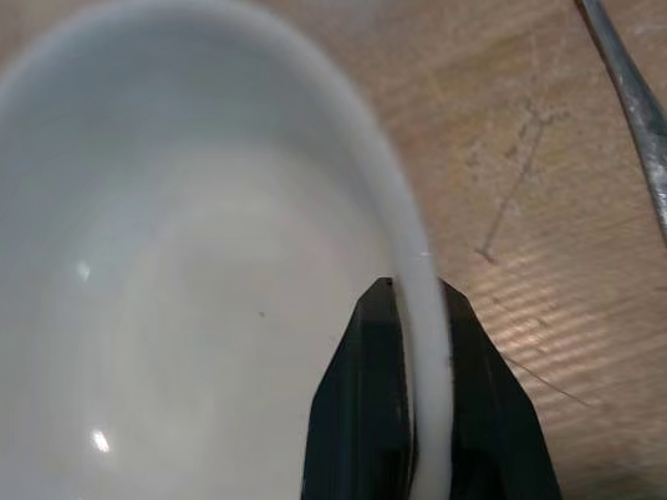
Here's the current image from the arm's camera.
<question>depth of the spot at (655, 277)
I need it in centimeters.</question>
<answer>12.8cm</answer>
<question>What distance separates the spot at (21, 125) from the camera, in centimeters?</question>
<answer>12.7cm</answer>
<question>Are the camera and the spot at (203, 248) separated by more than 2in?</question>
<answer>yep</answer>
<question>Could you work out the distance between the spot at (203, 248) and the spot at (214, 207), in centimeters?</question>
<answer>1.1cm</answer>
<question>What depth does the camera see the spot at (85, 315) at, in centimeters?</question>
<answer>14.0cm</answer>
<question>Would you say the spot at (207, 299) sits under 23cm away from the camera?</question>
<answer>yep</answer>
